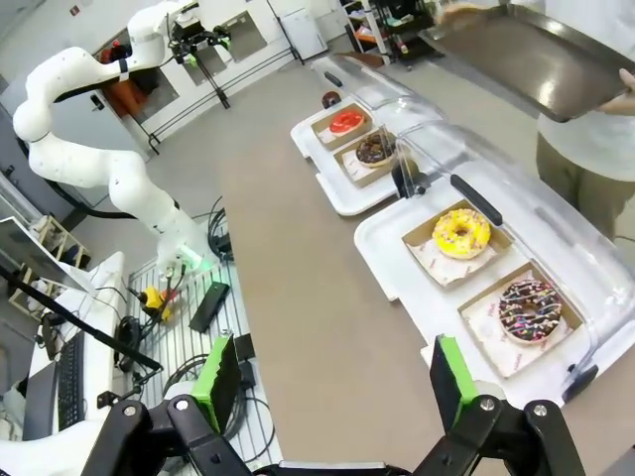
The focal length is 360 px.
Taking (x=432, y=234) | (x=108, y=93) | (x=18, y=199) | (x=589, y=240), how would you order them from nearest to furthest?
(x=589, y=240), (x=432, y=234), (x=18, y=199), (x=108, y=93)

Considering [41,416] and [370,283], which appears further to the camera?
[41,416]

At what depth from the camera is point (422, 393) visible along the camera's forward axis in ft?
1.535

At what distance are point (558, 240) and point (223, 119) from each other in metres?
3.792

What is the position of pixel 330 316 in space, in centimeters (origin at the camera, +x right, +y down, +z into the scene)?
(2.2, 12.2, 61.1)

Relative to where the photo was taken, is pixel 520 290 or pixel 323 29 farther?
pixel 323 29

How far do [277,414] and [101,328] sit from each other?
2.535 feet

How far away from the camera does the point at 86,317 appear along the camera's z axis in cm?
105.9

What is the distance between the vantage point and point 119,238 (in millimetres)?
2973

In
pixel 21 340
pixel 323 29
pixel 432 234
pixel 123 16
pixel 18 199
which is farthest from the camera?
pixel 323 29

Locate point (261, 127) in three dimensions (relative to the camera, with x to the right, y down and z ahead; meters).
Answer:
(-0.521, -1.085, 3.156)

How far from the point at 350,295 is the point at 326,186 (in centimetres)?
27.4

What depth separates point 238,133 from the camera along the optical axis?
3.303m

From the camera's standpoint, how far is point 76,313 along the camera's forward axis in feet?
3.562

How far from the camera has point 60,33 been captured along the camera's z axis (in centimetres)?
275.7

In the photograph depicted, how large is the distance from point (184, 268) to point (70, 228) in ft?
12.938

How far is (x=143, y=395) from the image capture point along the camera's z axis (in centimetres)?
85.0

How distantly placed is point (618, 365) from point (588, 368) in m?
0.057

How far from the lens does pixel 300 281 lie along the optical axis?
2.249ft

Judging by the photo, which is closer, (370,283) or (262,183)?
(370,283)

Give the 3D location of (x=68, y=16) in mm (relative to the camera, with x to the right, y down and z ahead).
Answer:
(-2777, -2557, 2695)

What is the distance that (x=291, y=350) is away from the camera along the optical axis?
23.61 inches

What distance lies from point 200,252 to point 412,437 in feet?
2.705
